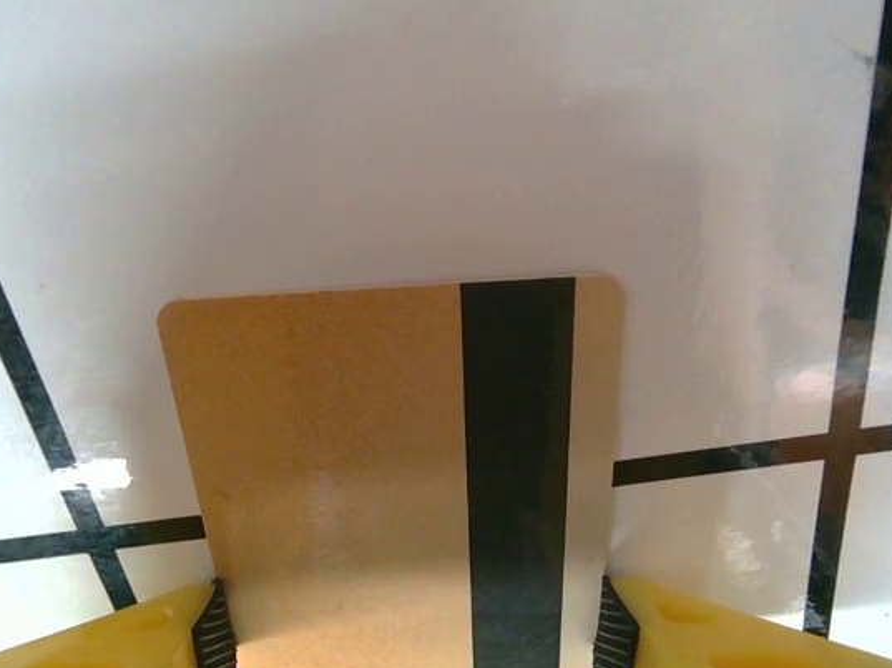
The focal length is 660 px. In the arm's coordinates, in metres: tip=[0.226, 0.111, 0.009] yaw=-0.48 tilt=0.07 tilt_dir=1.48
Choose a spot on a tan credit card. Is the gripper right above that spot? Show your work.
Tan credit card: at (401, 446)
Going straight down, the gripper lands at: (412, 619)
Error right in the image ≈ 0.000 m
Error up in the image ≈ 0.029 m
Image right, in the arm's axes = (cos(yaw), sin(yaw)) = (cos(-0.48), sin(-0.48)) = (0.887, -0.462)
Image up, in the arm's axes = (-sin(yaw), cos(yaw)) = (0.462, 0.887)
Move = error right × image right + error up × image up = 0.000 × (0.887, -0.462) + 0.029 × (0.462, 0.887) = (0.013, 0.026) m
Target = tip + move = (0.226, 0.111) + (0.013, 0.026) = (0.239, 0.137) m
Length of the move = √(0.013² + 0.026²) = 0.029 m
Lined up (within 0.02 m)? 0.029 ≥ 0.02, so no
